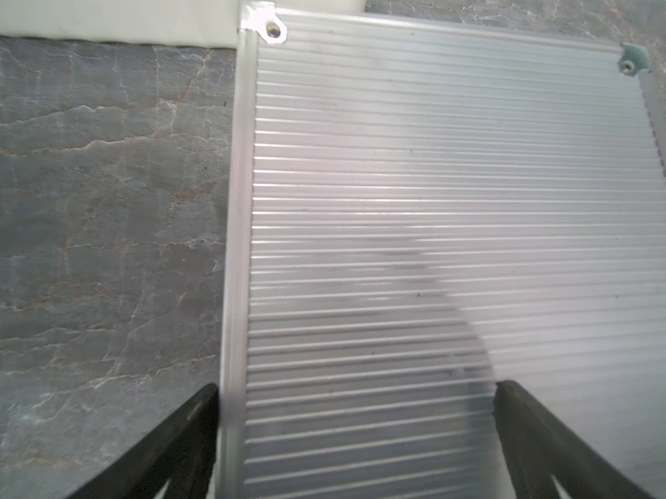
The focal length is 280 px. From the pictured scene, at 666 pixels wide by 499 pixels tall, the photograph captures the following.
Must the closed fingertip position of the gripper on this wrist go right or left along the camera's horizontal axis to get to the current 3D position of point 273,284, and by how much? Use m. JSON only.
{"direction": "left", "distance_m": 0.029}

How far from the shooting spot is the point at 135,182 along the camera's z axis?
164 mm

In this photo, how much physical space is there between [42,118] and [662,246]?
1.051ft

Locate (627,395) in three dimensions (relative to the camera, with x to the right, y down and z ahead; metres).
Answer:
(0.114, 0.053, 0.100)

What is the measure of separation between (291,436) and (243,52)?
135mm

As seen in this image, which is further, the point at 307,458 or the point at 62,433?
the point at 62,433

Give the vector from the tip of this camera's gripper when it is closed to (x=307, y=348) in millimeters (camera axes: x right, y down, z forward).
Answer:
(-17, -16, 1)

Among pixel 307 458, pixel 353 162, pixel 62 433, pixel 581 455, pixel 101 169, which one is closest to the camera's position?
pixel 581 455

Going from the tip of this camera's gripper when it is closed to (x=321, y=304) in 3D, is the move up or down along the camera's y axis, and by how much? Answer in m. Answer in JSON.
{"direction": "up", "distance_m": 0.030}

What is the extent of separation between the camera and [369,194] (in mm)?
109

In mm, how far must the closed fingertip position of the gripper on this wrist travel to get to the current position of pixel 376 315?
27

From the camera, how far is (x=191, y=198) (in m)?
0.16

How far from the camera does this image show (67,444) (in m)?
0.14

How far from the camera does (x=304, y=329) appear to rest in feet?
0.32

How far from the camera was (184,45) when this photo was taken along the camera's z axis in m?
0.17

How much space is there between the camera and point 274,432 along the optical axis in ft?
0.30

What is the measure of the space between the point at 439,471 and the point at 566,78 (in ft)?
0.57

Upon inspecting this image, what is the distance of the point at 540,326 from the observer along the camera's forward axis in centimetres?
10.3

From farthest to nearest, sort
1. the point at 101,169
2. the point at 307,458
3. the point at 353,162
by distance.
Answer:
the point at 101,169 > the point at 353,162 > the point at 307,458

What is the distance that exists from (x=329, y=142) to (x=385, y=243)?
44 mm

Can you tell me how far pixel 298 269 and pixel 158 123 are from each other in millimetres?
135

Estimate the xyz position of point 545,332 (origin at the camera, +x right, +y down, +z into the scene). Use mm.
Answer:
(83, 30, 103)

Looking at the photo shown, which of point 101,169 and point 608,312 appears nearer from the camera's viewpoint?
point 608,312

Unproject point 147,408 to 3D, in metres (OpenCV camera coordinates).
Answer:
(-0.088, 0.072, 0.145)

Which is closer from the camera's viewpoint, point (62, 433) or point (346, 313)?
point (346, 313)

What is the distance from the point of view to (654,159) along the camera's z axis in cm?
12.2

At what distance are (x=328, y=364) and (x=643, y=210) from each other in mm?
156
